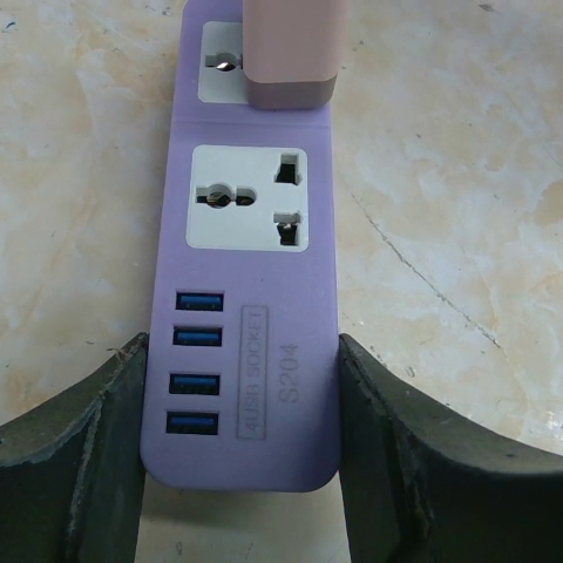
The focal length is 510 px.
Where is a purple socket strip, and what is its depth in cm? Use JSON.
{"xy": [239, 425], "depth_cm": 12.3}
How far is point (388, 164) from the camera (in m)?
0.201
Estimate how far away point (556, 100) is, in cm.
23.0
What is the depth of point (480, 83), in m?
0.225
